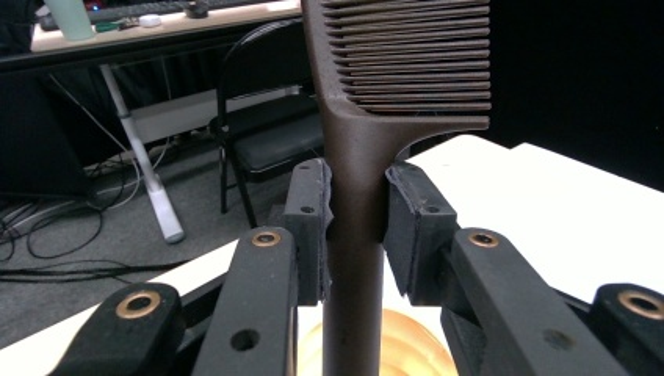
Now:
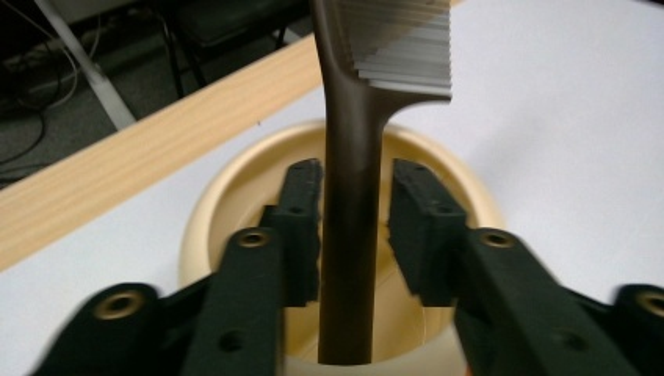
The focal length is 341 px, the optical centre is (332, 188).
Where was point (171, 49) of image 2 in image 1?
[224, 169]
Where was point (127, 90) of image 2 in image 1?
[177, 197]
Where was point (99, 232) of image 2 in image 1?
hidden
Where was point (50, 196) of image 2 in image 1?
hidden
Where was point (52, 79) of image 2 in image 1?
[117, 184]
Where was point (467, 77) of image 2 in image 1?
hidden
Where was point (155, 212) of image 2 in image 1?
hidden
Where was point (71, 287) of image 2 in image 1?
out of view
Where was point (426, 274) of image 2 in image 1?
on the gripper
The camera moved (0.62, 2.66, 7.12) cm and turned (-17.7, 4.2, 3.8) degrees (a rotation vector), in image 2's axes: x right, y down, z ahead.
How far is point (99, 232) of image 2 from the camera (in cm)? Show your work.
Same point in image 1: hidden, so can't triangulate
Depth by eye: about 21.5 cm
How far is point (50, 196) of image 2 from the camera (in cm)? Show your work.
Same point in image 1: hidden, so can't triangulate
Depth by eye: about 25.9 cm
